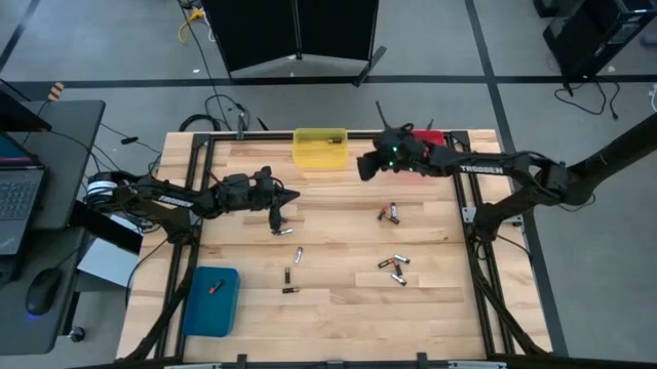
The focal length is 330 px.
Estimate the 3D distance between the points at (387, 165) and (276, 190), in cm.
32.1
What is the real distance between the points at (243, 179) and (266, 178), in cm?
6.5
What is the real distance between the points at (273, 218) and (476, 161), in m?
0.52
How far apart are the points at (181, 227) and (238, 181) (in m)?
0.22
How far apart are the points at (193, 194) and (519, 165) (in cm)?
75.6
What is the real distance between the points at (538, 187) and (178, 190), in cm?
80.1
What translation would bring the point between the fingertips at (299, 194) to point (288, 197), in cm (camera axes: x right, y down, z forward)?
-2.7, 0.8, -2.8
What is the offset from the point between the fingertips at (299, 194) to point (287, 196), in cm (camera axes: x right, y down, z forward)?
-3.0, 0.5, -2.7
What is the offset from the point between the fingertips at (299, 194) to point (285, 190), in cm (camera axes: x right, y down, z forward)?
-3.7, -1.2, -1.7
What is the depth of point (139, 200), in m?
0.72
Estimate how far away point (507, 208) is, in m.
0.82
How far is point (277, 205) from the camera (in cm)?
92.1
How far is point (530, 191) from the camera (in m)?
0.69
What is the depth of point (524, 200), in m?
0.76
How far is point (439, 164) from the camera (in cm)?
77.8
